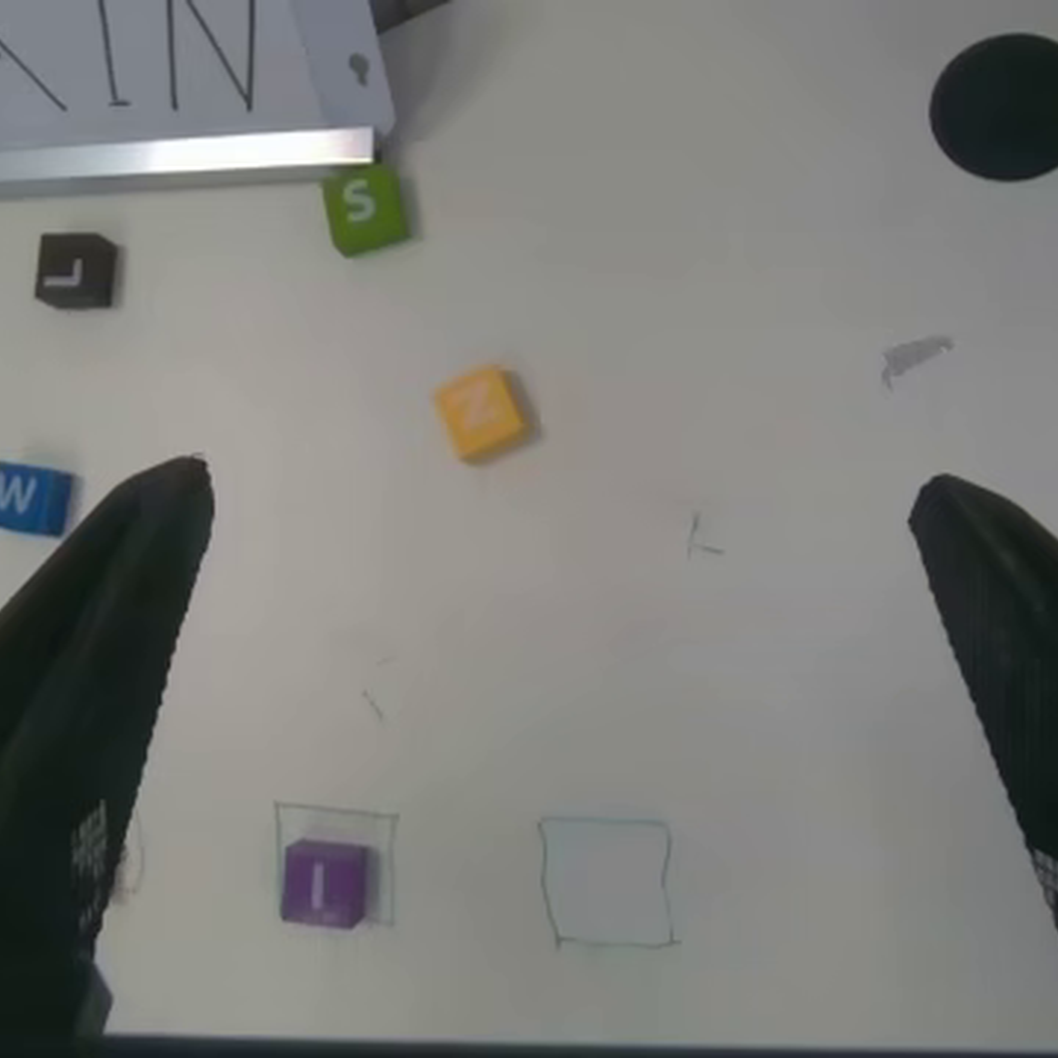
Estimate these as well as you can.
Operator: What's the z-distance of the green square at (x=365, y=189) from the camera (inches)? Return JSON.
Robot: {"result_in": 15.5}
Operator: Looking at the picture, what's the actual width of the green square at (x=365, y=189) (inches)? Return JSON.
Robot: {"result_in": 1.2}
